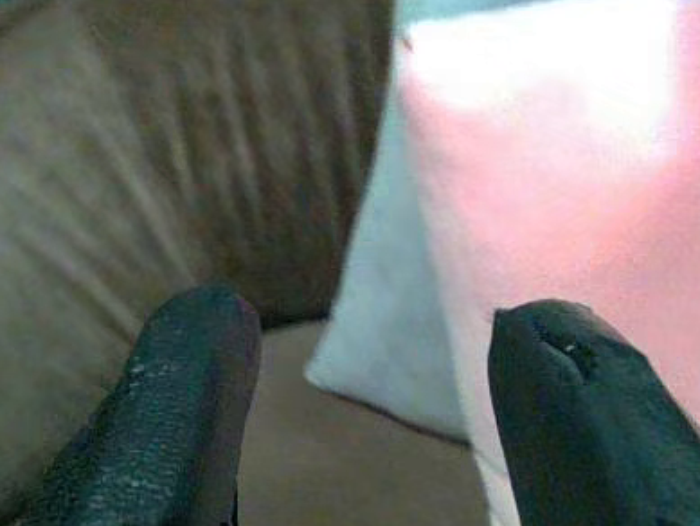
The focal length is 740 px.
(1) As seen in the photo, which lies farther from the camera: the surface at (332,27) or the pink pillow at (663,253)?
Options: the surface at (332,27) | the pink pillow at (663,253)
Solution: the surface at (332,27)
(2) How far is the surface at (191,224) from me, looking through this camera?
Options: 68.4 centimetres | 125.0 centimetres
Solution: 68.4 centimetres
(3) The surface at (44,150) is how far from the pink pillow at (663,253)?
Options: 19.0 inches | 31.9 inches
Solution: 19.0 inches
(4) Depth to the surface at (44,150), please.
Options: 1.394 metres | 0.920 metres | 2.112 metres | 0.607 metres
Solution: 0.607 metres
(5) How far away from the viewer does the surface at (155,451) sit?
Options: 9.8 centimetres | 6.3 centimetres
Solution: 6.3 centimetres
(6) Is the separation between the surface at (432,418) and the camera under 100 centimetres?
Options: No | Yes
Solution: Yes
